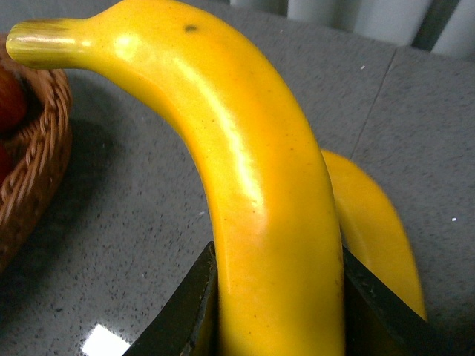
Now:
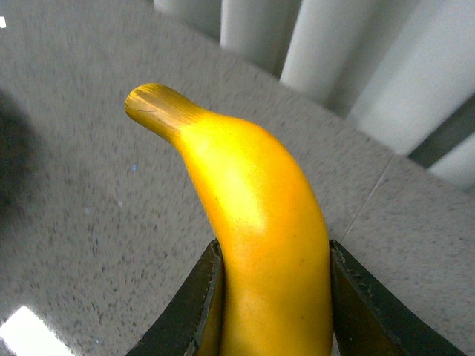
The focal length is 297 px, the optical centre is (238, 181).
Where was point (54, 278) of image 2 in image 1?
[159, 184]
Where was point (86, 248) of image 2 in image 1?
[175, 161]
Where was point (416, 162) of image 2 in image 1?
[419, 48]
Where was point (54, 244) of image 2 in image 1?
[151, 164]
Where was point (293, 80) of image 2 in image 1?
[299, 13]
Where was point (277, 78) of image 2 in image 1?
[285, 16]
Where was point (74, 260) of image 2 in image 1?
[169, 170]
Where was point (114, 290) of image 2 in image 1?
hidden
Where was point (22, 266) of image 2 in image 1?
[134, 182]
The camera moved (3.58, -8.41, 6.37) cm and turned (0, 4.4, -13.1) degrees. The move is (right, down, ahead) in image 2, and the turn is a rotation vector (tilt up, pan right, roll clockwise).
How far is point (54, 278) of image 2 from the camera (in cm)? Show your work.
Match in image 1: (159, 184)
Lens distortion: small
With the camera's turn undone = (159, 184) rotated by (0, -4.4, 13.1) degrees = (136, 163)
Parallax in y = 163 - 278 = -115 px
Pixels from centre = 163 - 181 = -18 px
Depth = (focal length * move down - pixels from centre * move ahead) / parallax = (297 * (-8.41) - (-18) * 6.37) / (-115) = (-2497.77 - (-114.66)) / (-115) = -2383.11 / (-115) = 20.7 cm
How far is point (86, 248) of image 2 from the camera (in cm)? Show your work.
Match in image 1: (175, 161)
Lens distortion: small
With the camera's turn undone = (175, 161) rotated by (0, -4.4, 13.1) degrees = (157, 144)
Parallax in y = 144 - 248 = -104 px
Pixels from centre = 144 - 181 = -37 px
Depth = (focal length * move down - pixels from centre * move ahead) / parallax = (297 * (-8.41) - (-37) * 6.37) / (-104) = (-2497.77 - (-235.69)) / (-104) = -2262.08 / (-104) = 21.8 cm
